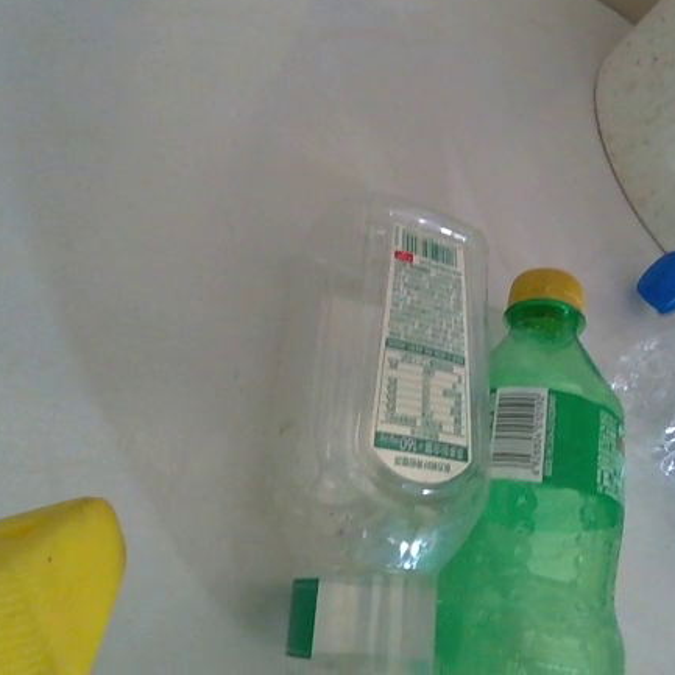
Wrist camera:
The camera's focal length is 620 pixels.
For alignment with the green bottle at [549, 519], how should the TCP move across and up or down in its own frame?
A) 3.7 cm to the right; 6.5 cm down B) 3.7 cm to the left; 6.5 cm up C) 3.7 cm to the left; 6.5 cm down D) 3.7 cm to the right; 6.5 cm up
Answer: A
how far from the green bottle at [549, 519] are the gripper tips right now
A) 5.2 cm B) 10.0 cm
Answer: B
